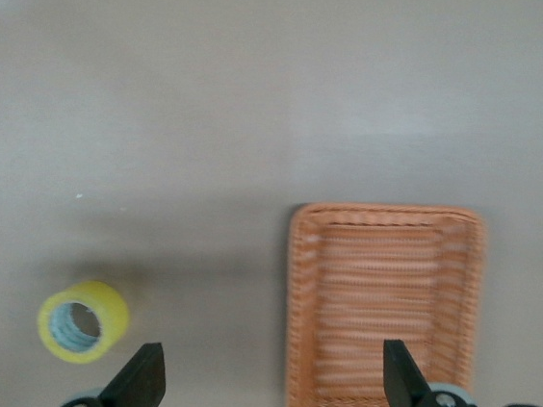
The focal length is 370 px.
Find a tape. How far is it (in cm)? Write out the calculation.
Location: (83, 318)
Edges: (67, 289), (100, 355)
Span in the image = sqrt((100 - 67)^2 + (355 - 289)^2) = 74 px
Real span: about 10.6 cm
Distance = focal length * real span / span in the image = 370 * 10.6 / 74 = 53.0 cm
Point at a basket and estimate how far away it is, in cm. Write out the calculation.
Location: (378, 272)
Edges: (288, 321), (475, 325)
Span in the image = sqrt((475 - 288)^2 + (325 - 321)^2) = 187 px
Real span: about 24.6 cm
Distance = focal length * real span / span in the image = 370 * 24.6 / 187 = 48.7 cm
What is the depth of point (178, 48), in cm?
51.2
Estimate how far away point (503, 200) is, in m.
0.52
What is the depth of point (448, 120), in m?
0.51
